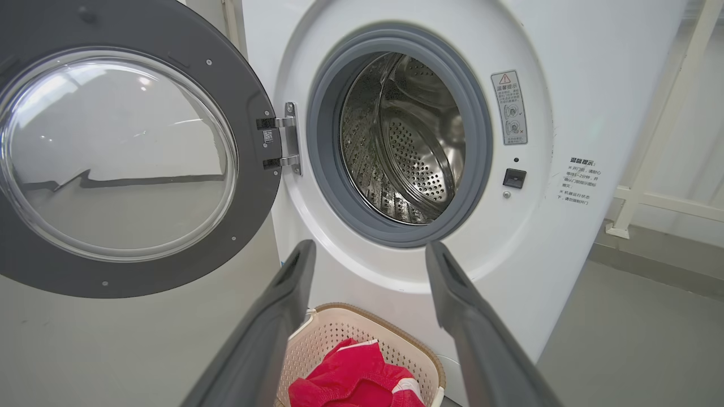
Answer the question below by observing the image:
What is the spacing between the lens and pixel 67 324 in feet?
2.21

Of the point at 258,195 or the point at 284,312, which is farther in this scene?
the point at 258,195

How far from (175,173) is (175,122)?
7.4 centimetres

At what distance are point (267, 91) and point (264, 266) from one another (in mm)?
594

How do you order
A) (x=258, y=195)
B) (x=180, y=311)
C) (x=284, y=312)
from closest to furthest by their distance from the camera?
(x=284, y=312) < (x=258, y=195) < (x=180, y=311)

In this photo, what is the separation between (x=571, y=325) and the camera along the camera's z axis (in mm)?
695

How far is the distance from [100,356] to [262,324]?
0.80m

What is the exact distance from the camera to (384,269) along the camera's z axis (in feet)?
1.66

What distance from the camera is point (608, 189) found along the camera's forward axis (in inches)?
10.11

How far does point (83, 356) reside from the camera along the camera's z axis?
1.931ft

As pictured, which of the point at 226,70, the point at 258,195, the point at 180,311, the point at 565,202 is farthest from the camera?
the point at 180,311

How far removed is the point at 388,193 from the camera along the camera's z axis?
760 millimetres

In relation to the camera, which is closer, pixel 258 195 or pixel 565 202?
pixel 565 202

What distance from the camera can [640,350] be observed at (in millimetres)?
632

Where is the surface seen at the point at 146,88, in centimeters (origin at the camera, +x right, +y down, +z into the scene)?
(-28.3, -18.4, 36.1)

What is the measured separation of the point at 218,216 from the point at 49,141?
0.22 m

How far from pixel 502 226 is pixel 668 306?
856 mm

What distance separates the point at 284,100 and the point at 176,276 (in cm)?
36.3

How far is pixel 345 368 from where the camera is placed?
1.544 feet

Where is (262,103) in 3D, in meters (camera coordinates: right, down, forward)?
(-0.164, -0.206, 0.464)

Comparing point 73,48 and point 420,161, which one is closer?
point 73,48

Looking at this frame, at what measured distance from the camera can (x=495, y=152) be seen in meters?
0.32

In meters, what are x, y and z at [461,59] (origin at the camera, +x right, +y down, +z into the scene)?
(0.115, -0.191, 0.312)
